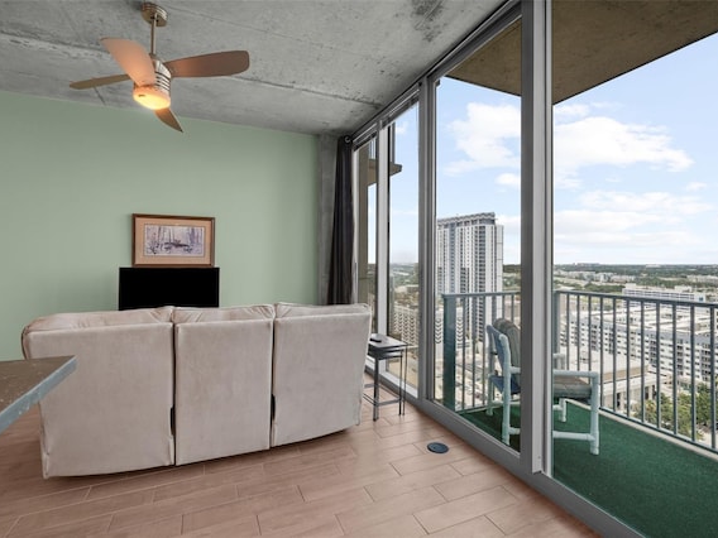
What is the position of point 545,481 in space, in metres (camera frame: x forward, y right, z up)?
(1.97, 0.98, -1.12)

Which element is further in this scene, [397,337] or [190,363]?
[397,337]

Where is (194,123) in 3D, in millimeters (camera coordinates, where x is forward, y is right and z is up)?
(4318, -1940, 1715)

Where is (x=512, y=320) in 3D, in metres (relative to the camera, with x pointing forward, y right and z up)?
(2.40, 0.99, -0.33)

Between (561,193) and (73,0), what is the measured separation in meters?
3.20

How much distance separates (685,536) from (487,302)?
150 centimetres

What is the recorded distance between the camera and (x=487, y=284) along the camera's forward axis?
8.80ft

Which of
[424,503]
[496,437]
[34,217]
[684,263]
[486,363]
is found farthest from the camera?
[34,217]

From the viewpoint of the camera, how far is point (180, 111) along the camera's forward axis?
4110 mm

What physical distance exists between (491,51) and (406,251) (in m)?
1.75

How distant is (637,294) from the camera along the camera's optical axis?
1.94m

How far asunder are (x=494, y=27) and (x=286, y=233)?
3.15 meters

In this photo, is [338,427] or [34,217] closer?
[338,427]

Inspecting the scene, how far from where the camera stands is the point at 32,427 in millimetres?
2689

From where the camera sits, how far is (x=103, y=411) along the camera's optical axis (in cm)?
195

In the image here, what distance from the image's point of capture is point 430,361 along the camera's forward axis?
310 centimetres

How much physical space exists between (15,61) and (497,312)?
438cm

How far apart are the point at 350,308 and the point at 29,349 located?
5.58 feet

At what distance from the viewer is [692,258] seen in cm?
156

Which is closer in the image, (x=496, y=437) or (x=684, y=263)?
(x=684, y=263)

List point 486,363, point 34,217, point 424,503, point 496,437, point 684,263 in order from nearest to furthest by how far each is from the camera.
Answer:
1. point 684,263
2. point 424,503
3. point 496,437
4. point 486,363
5. point 34,217

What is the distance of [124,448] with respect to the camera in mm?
2024

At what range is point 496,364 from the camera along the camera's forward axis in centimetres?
265
